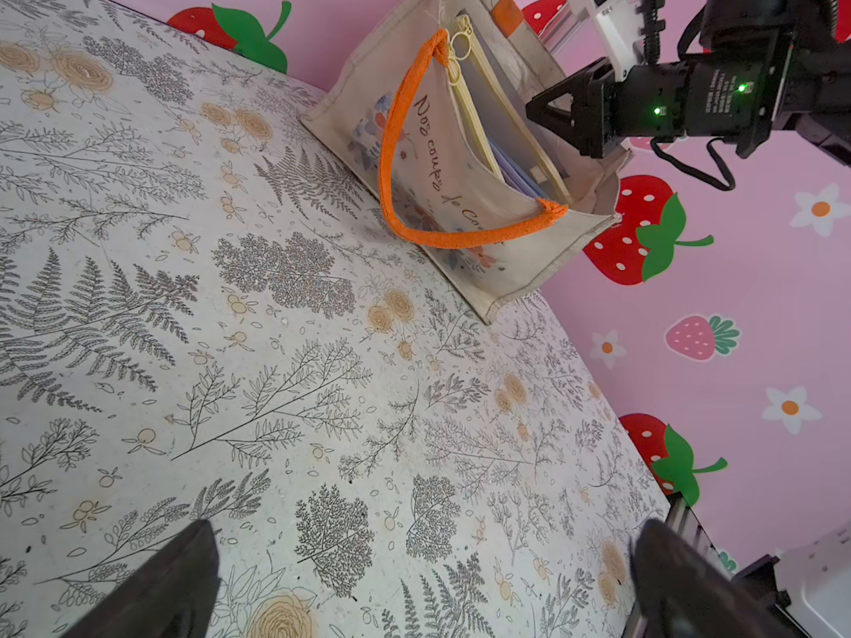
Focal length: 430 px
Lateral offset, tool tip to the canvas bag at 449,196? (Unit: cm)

Right by 1.7 centimeters.

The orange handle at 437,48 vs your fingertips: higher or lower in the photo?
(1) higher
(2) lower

1

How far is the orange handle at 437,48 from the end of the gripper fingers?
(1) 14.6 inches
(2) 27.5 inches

1

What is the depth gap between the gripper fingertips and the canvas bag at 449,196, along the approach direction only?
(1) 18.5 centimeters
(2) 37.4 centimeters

2

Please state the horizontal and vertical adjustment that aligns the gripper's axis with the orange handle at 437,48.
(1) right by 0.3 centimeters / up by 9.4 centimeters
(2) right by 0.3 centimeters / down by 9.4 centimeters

1

